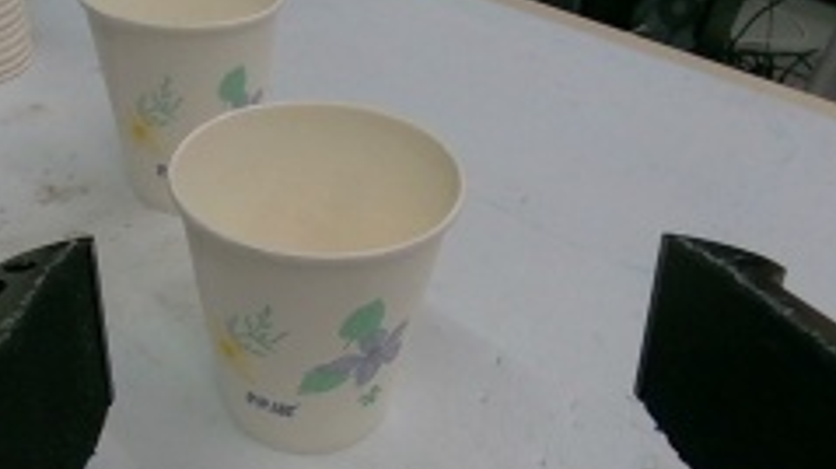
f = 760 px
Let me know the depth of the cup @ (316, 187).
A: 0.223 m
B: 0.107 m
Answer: A
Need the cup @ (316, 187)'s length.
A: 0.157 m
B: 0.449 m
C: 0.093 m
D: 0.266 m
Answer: C
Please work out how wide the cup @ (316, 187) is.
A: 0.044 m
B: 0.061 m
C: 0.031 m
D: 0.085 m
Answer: B
